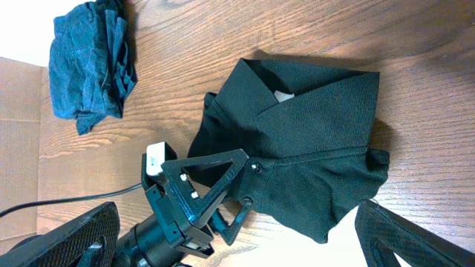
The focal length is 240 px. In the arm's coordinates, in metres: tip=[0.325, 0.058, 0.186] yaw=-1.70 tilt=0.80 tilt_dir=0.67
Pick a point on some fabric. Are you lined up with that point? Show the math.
Fabric: pixel (314, 170)
Going straight down, the gripper lands at: (338, 183)
Error right in the picture ≈ -0.022 m
Error up in the picture ≈ 0.010 m
Picture right, in the arm's axes = (cos(yaw), sin(yaw)) = (cos(-1.70), sin(-1.70)) = (-0.129, -0.992)
Picture up, in the arm's axes = (-sin(yaw), cos(yaw)) = (0.992, -0.129)
Move = error right × picture right + error up × picture up = -0.022 × (-0.129, -0.992) + 0.010 × (0.992, -0.129) = (0.013, 0.021) m
Target = tip + move = (0.325, 0.058) + (0.013, 0.021) = (0.338, 0.079) m
Distance to move = √(0.013² + 0.021²) = 0.025 m
Lined up (within 0.02 m)? 0.025 ≥ 0.02, so no
